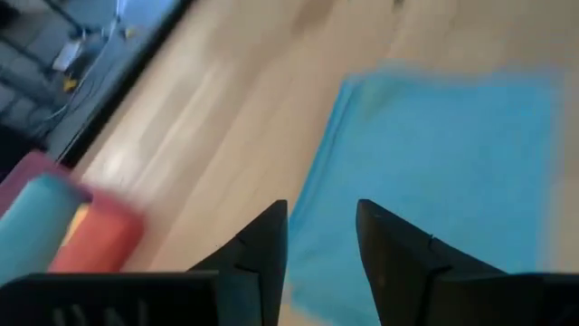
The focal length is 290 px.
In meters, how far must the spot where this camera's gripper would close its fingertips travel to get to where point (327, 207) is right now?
0.13

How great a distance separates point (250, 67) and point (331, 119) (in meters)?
0.15

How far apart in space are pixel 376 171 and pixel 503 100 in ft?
0.37

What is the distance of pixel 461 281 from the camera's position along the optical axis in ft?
0.17

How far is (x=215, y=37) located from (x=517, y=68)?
37.5 centimetres

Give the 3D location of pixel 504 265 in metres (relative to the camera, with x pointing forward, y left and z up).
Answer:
(0.178, -0.130, -0.061)

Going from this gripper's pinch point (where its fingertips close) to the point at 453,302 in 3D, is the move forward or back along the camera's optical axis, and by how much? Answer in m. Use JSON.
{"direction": "back", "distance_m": 0.057}

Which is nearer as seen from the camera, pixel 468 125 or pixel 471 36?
pixel 468 125

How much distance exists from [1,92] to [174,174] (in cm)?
333.2

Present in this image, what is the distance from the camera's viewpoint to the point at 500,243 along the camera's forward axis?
184mm

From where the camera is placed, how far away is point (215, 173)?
1.000 feet

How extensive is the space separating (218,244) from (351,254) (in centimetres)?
12.0

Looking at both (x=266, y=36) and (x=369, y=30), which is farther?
(x=266, y=36)

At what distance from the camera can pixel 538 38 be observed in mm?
238

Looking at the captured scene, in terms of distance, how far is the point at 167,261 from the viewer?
0.902 feet

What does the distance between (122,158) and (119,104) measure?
12.0 cm

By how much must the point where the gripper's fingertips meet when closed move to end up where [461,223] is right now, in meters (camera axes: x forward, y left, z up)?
(0.088, -0.105, -0.020)

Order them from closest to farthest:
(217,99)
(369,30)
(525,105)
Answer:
(525,105), (369,30), (217,99)

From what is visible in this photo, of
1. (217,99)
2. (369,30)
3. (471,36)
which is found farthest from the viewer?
(217,99)

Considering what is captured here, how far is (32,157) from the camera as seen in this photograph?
0.35 metres

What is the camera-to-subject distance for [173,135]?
0.36m

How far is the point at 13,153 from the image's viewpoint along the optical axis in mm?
2321

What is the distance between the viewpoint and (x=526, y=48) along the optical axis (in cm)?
23.8

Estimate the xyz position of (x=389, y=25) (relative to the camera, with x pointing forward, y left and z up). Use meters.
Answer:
(0.309, -0.103, 0.149)

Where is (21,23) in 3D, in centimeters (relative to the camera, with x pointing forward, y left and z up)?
(289.8, 270.0, 142.1)

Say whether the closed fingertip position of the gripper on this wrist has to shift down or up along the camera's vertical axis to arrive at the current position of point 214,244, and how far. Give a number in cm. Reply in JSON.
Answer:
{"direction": "down", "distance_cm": 5.2}

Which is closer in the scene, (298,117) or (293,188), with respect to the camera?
(293,188)
